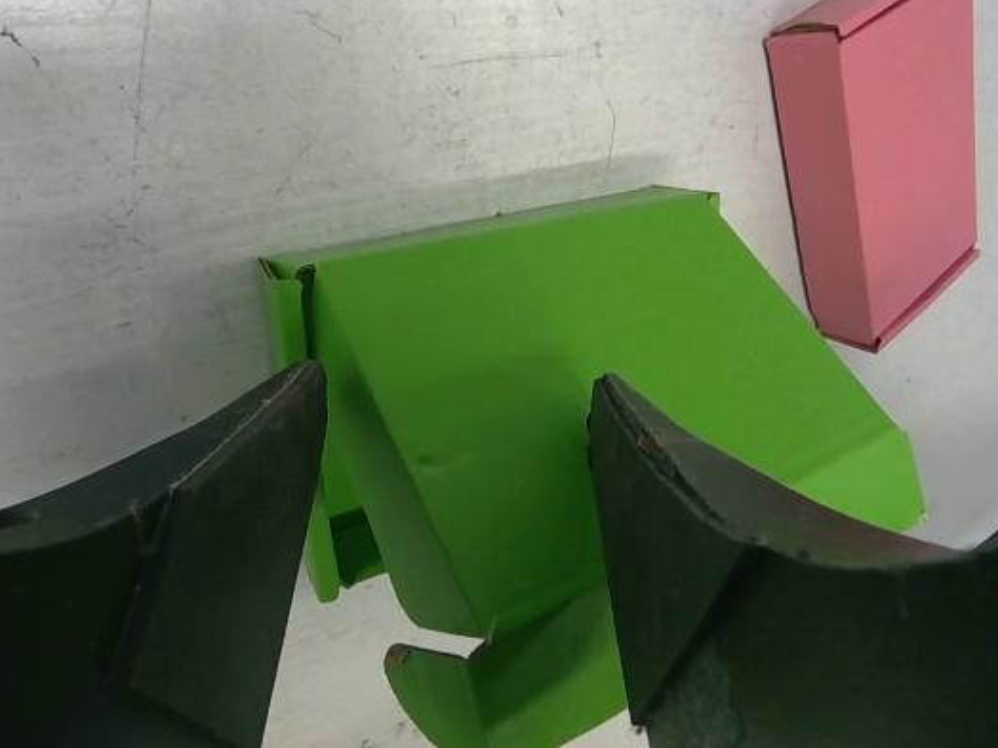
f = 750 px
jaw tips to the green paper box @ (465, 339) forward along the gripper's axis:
10 mm
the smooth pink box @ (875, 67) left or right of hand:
right
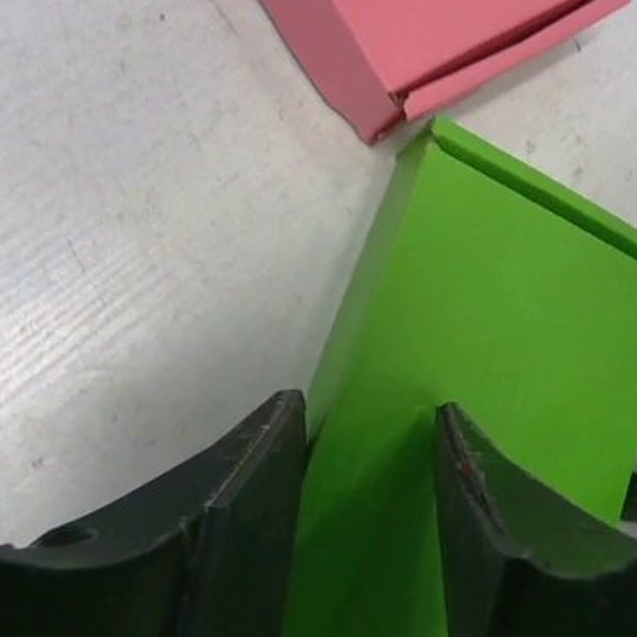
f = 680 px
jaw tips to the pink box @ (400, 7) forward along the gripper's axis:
79 mm
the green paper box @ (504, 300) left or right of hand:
right
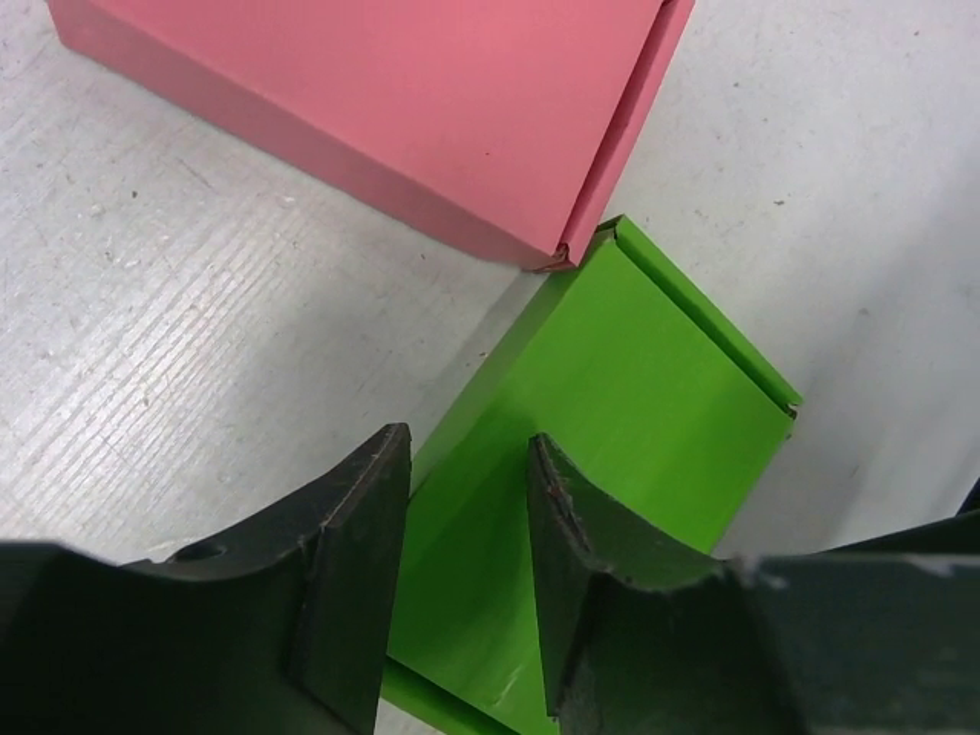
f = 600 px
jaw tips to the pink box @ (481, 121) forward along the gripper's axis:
56 mm
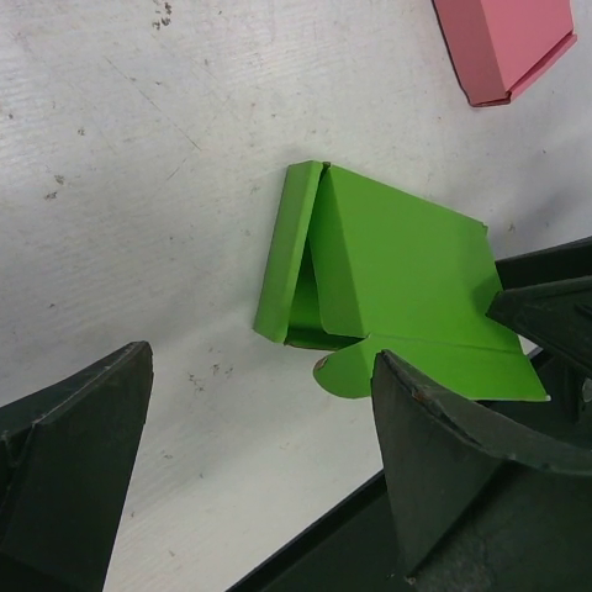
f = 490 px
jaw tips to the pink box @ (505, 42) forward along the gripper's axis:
193 mm
